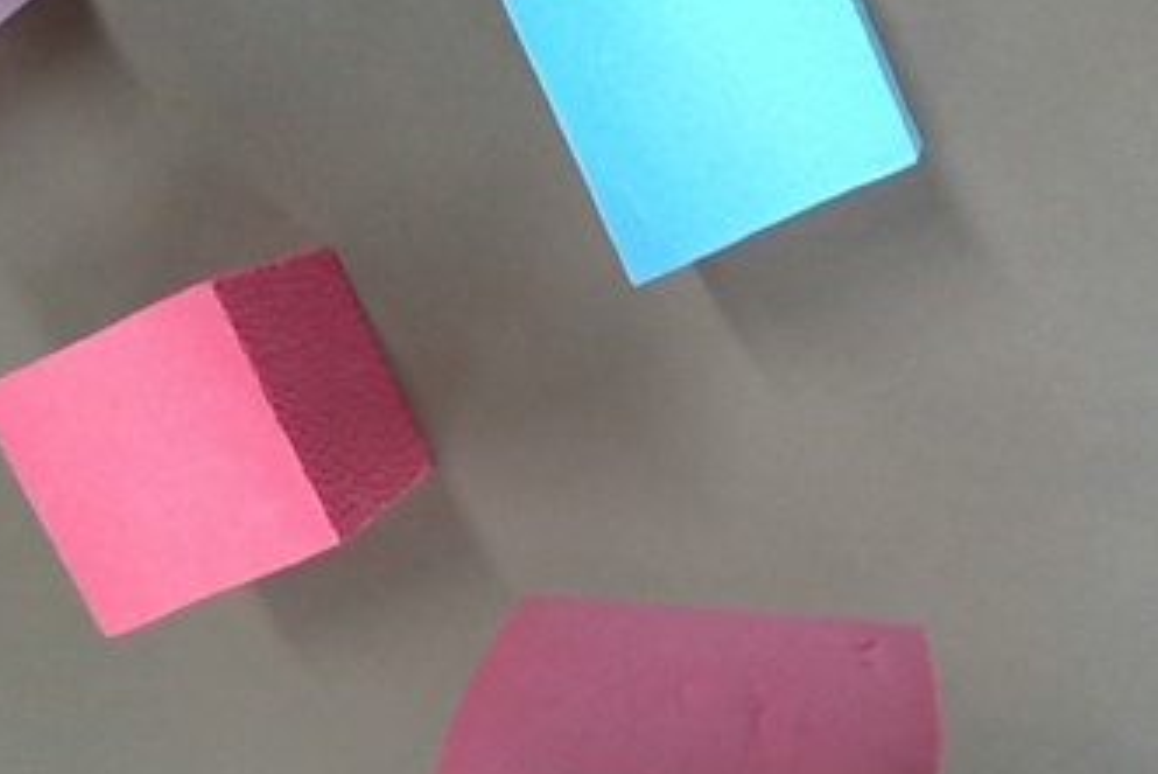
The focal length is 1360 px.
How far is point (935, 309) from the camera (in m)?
0.31
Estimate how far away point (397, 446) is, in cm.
32.1
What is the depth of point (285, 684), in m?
0.36
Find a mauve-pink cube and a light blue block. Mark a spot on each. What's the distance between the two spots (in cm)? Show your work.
Mauve-pink cube: pixel (201, 446), depth ≈ 27.8 cm
Light blue block: pixel (704, 50), depth ≈ 24.7 cm
Difference across the image ≈ 12.8 cm
Depth difference = 27.8 - 24.7 = 3.1 cm
Distance = sqrt(difference across the image^2 + depth difference^2) = sqrt(12.8^2 + 3.1^2) = 13.2 cm
